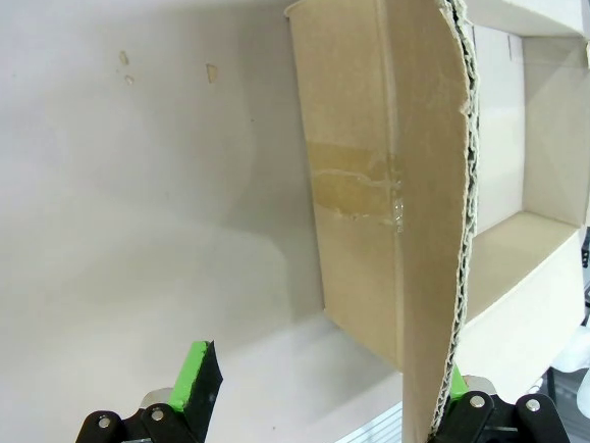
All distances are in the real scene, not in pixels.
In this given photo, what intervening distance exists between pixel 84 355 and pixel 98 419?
0.554ft

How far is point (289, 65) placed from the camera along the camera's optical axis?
0.25m

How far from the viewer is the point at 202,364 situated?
11.9cm

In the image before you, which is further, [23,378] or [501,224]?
[501,224]

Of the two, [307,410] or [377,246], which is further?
[307,410]

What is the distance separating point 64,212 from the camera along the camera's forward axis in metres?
0.20

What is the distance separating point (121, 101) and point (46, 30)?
7.0 centimetres

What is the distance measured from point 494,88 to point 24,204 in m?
0.46

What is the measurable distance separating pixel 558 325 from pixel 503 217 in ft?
0.52

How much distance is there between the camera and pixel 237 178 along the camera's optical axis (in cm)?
25.2

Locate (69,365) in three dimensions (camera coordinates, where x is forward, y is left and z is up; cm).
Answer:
(22.0, 16.4, -10.4)

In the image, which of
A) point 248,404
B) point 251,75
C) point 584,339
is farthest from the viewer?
point 584,339

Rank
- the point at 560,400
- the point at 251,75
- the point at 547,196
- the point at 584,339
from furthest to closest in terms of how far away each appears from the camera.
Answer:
the point at 560,400 > the point at 584,339 > the point at 547,196 > the point at 251,75

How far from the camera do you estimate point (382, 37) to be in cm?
15.9

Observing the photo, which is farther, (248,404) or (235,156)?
(248,404)

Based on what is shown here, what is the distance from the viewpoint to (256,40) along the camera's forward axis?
232 millimetres

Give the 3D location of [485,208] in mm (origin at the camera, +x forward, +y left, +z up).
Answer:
(406, -230, 17)

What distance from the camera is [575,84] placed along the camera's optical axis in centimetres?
33.1

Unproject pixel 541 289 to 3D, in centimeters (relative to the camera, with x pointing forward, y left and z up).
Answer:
(32.6, -26.1, -6.9)

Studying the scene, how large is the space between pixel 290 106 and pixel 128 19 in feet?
0.42

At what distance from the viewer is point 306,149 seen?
10.74 inches

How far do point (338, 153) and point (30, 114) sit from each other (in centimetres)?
19.4

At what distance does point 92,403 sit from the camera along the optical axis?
0.23 meters
